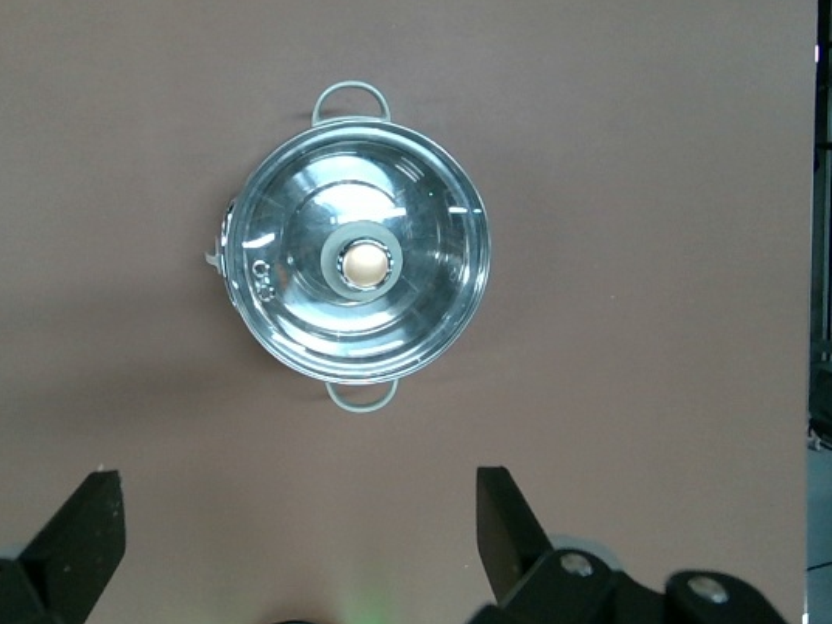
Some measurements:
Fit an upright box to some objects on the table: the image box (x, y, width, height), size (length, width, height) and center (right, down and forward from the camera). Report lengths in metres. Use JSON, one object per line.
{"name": "silver pot with lid", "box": [206, 81, 285, 331], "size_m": [0.281, 0.251, 0.193], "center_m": [-0.045, -0.041, 0.577]}

